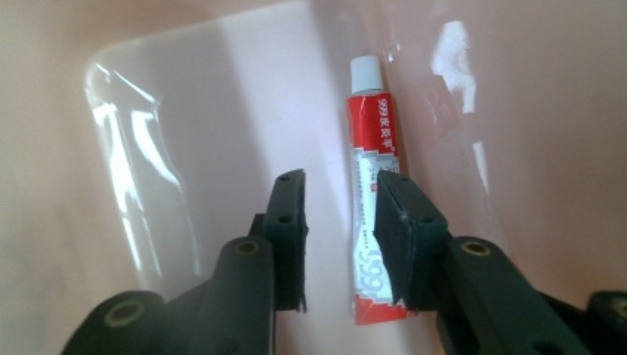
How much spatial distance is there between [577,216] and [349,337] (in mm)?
143

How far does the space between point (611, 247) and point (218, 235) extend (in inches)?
8.57

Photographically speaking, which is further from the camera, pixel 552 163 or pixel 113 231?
pixel 552 163

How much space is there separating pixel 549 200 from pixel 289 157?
5.75 inches

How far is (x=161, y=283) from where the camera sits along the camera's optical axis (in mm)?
168

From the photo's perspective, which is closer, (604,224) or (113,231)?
(113,231)

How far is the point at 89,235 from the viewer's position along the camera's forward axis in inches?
5.56

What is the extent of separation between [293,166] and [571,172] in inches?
6.07

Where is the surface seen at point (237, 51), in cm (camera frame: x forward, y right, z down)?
(16.3, -3.8, -6.4)

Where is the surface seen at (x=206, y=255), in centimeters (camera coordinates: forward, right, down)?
(16.8, -5.6, 4.1)

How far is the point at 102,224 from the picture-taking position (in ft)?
0.49

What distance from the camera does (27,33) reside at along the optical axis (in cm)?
11.9

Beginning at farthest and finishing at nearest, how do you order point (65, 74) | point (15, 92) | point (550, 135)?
point (550, 135) → point (65, 74) → point (15, 92)

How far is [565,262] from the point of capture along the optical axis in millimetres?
179

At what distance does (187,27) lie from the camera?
159mm

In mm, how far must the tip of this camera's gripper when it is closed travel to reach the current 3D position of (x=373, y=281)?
64

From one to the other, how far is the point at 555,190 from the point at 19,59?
0.26m

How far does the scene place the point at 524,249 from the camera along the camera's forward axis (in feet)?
0.58

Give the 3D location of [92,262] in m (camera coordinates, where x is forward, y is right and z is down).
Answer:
(0.143, -0.099, 0.038)

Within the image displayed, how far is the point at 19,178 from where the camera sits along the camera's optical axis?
11.1 cm

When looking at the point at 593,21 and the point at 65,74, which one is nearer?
the point at 65,74

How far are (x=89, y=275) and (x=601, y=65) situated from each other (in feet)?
0.92

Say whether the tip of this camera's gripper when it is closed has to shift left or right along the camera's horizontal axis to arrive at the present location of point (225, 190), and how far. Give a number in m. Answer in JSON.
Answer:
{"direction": "left", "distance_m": 0.054}

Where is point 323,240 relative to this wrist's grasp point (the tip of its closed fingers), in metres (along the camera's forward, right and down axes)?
(0.056, -0.004, 0.026)

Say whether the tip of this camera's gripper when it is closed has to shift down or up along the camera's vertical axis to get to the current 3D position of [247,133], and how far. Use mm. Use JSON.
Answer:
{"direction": "up", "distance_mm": 29}

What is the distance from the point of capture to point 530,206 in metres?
0.18

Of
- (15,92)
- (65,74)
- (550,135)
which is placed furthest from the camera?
(550,135)
